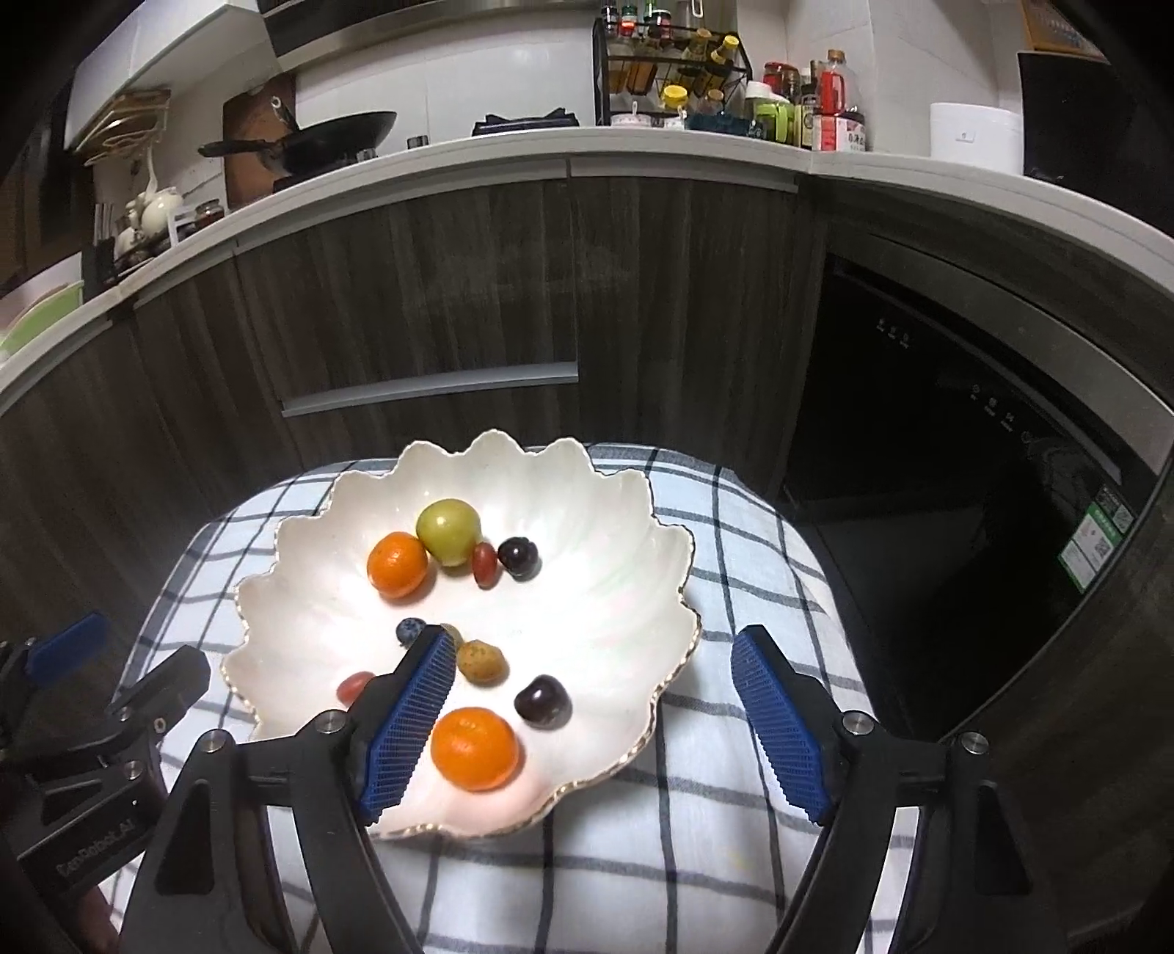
Operator: Measured side to side, is the green round fruit at pixel [446, 528] larger than 20 millimetres?
Robot: yep
Operator: Can you see whether the blue-checked cloth at pixel [687, 853] or the green round fruit at pixel [446, 528] is farther from the camera? Tell me briefly.
Robot: The green round fruit is farther.
